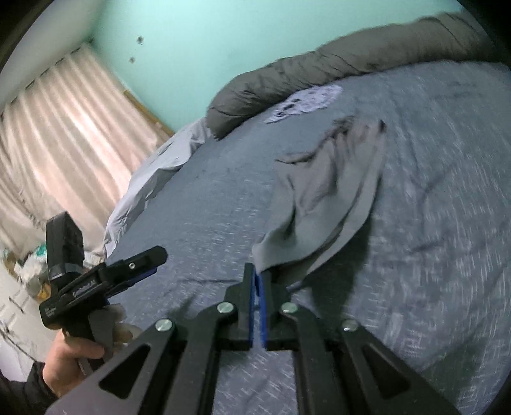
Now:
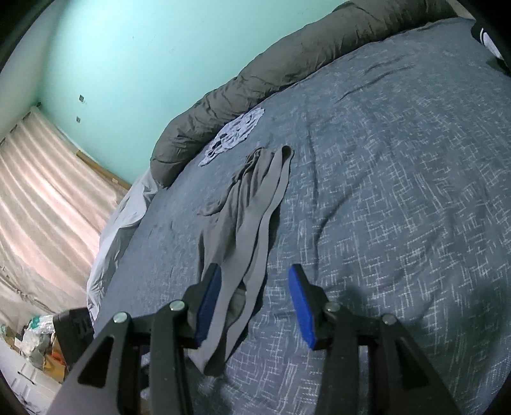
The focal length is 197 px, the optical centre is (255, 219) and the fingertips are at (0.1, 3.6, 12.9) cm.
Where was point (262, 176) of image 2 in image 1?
[358, 140]
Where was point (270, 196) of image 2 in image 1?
[368, 158]
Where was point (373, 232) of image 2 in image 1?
[466, 209]
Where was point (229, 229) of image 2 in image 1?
[330, 173]
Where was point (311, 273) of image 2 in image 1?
[419, 228]
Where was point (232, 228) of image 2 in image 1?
[332, 173]
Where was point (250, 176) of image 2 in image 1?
[345, 137]
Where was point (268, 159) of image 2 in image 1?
[362, 128]
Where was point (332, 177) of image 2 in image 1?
[429, 157]
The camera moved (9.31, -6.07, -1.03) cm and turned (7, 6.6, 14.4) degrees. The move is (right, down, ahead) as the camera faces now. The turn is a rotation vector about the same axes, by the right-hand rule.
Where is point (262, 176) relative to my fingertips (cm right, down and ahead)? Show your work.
Match in image 1: (358, 140)
Lens distortion: too large to triangulate
Depth by eye: about 32.8 cm
Right of the camera: about 1.2 cm
Down from the camera: about -7.4 cm
Offset = (right, down, depth) - fingertips = (1.2, -7.4, 32.8) - (0.1, 3.6, 12.9) = (1.1, -11.0, 19.9) cm
Between the fingers? no
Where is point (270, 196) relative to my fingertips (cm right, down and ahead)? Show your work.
Match in image 1: (368, 158)
Lens distortion: too large to triangulate
Depth by eye: about 28.7 cm
Right of the camera = (x - centre x) * depth / focal length = (270 - 255) * 28.7 / 197 = 2.2 cm
Down from the camera = (y - centre y) * depth / focal length = (196 - 219) * 28.7 / 197 = -3.4 cm
Offset = (right, down, depth) - fingertips = (2.2, -3.4, 28.7) - (0.1, 3.6, 12.9) = (2.1, -7.0, 15.8) cm
Between the fingers? no
